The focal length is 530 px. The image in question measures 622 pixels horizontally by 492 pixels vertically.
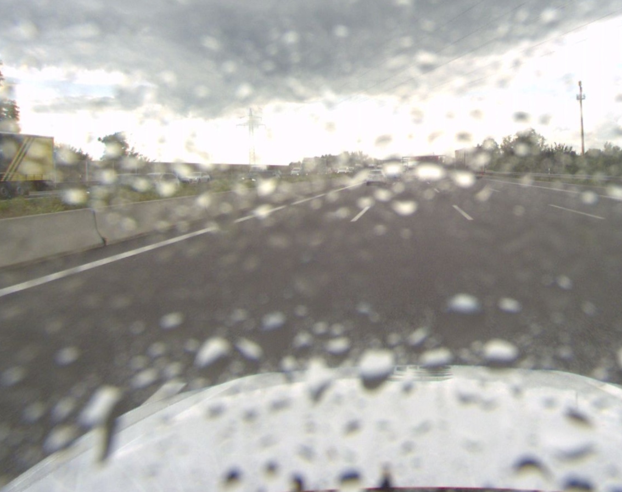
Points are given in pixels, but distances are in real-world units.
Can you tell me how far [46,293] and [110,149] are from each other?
7025cm

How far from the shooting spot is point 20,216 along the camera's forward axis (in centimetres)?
1106

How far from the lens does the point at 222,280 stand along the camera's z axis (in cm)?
801

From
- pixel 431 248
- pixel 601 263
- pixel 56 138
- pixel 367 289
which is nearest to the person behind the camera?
pixel 367 289

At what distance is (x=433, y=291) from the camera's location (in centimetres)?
664

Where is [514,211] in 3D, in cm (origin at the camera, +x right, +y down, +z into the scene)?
(713, -112, 1755)

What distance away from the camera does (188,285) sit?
25.8 feet

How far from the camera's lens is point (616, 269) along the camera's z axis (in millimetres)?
7332

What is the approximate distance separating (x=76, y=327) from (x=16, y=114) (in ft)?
184

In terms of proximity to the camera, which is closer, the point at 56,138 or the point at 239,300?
the point at 239,300

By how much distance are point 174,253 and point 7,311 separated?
4088 millimetres

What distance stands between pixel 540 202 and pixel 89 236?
17262 mm

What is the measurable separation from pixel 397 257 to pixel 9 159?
32.7 meters

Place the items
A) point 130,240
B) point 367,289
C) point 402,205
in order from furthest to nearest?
point 402,205 → point 130,240 → point 367,289

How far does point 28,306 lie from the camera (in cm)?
709

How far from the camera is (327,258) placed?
9.34 metres

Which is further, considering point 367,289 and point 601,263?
point 601,263

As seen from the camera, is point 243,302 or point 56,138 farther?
point 56,138

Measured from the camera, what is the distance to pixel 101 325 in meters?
6.15

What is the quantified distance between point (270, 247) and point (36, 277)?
3.90 metres

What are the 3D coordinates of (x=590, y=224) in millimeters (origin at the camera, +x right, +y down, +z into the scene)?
(7243, -474, 12779)

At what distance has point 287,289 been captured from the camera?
281 inches

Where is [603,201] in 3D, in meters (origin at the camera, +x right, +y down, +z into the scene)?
(12.22, -1.70, 20.47)
